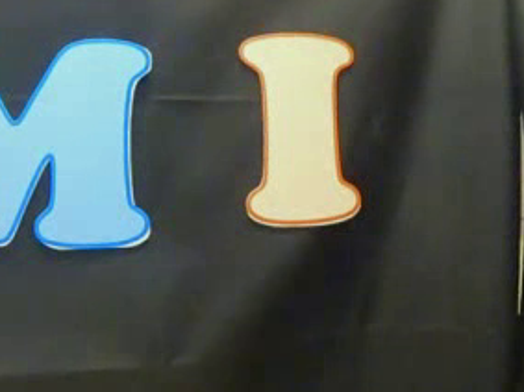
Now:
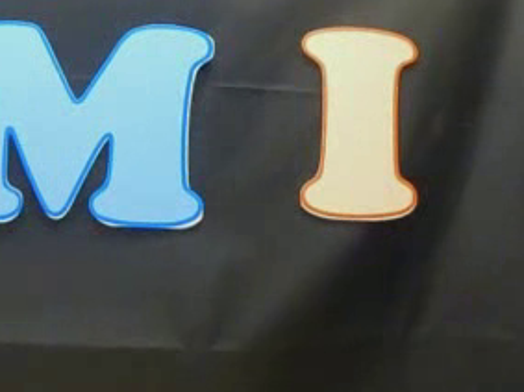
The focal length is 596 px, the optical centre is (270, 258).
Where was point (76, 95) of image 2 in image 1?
[13, 116]
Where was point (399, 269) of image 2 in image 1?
[347, 270]
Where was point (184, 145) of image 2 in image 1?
[126, 161]
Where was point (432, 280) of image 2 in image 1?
[380, 279]
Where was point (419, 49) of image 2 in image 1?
[355, 51]
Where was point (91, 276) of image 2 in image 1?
[42, 301]
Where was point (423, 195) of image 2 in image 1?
[366, 196]
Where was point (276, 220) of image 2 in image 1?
[224, 232]
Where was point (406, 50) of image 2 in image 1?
[343, 54]
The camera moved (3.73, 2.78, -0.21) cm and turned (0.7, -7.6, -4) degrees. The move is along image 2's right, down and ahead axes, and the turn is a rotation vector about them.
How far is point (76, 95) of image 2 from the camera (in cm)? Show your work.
In image 1: (13, 116)
Lens distortion: too large to triangulate
Depth ≈ 73.7 cm
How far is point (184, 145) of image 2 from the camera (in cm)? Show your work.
In image 1: (126, 161)
Lens distortion: too large to triangulate
Depth ≈ 76.3 cm
